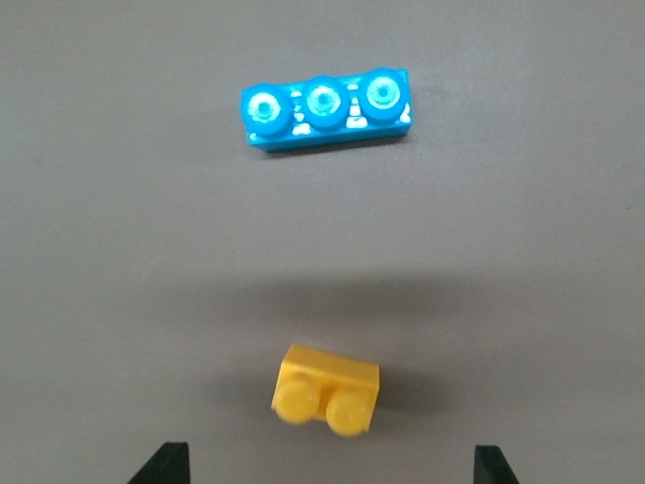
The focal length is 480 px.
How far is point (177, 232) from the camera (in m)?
0.32
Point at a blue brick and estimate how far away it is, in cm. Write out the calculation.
Position in the image: (323, 111)
Endpoints: (242, 119), (409, 100)
Size in the image = sqrt((409 - 242)**2 + (119 - 100)**2) = 168 px
Real size ~ 9.0 cm
Distance = focal length * real size / size in the image = 480 * 9.0 / 168 = 25.7 cm
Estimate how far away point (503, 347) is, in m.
0.33
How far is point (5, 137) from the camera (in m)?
0.31
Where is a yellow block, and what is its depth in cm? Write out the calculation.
Position in the image: (323, 386)
Endpoints: (277, 380), (374, 403)
Size in the image = sqrt((374 - 277)**2 + (403 - 380)**2) = 100 px
Real size ~ 6.1 cm
Distance = focal length * real size / size in the image = 480 * 6.1 / 100 = 29.3 cm
